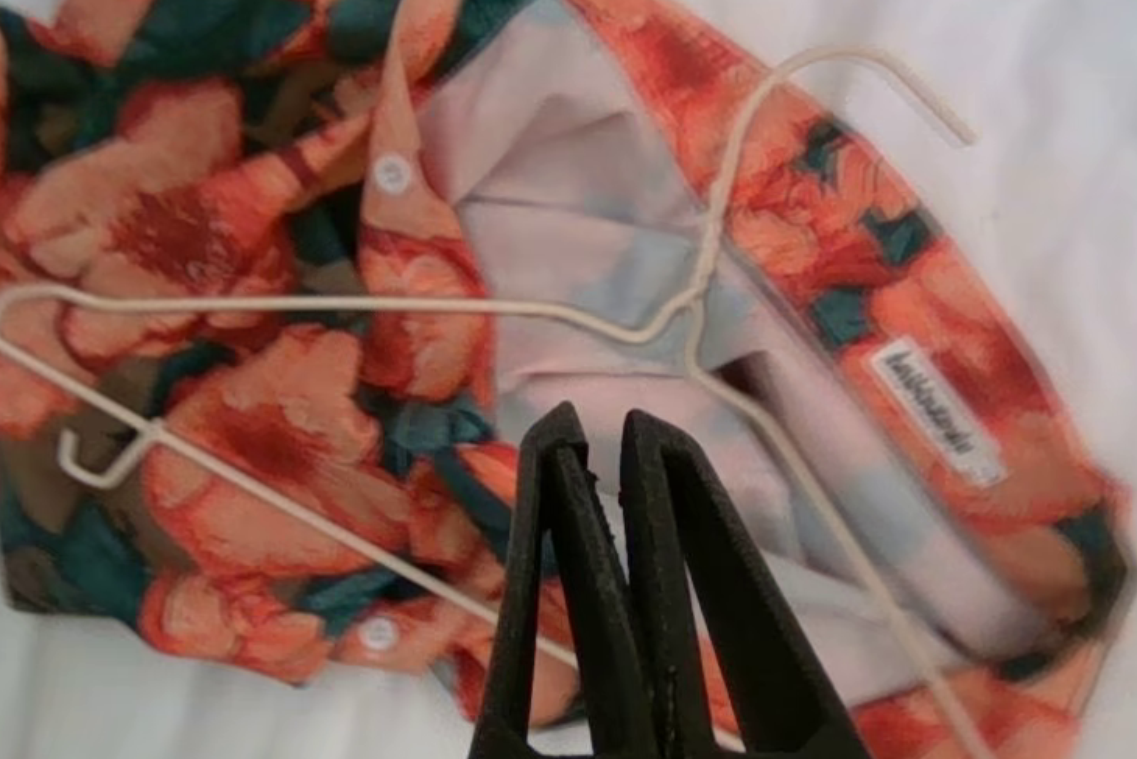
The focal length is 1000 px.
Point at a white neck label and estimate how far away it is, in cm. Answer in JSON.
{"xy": [939, 413], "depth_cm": 32.3}
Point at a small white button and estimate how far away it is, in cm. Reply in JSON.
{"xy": [391, 169], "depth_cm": 29.9}
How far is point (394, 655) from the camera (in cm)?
34.4
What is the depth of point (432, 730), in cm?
36.4
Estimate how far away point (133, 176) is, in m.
0.314
